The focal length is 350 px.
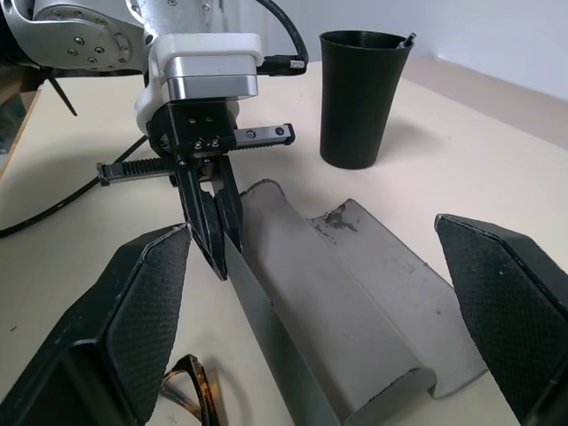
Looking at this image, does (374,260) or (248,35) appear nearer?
(248,35)

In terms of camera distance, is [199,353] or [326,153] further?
[326,153]

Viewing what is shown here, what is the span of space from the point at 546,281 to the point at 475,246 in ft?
0.07

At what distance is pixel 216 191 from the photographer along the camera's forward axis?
0.22 metres

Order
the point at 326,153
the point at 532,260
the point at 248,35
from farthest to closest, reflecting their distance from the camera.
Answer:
the point at 326,153 > the point at 248,35 > the point at 532,260

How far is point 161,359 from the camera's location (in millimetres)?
76

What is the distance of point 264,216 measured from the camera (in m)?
0.25

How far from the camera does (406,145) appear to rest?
15.40 inches

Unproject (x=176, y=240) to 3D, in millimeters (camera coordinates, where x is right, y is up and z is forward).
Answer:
(-26, -7, 88)

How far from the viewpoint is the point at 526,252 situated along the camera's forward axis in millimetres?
70

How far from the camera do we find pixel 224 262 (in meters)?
0.20

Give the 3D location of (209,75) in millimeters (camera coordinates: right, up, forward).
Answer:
(-34, 65, 166)

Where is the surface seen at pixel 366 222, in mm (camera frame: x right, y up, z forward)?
(67, -8, 270)

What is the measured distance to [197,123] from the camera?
195mm

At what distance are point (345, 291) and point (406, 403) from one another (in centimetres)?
6.0

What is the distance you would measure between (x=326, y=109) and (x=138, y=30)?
173mm

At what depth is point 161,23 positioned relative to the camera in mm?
193

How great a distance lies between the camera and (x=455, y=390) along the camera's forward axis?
16.5 centimetres

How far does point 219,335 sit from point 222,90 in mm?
127

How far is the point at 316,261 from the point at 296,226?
3.3 centimetres

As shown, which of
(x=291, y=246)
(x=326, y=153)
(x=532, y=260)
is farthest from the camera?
(x=326, y=153)
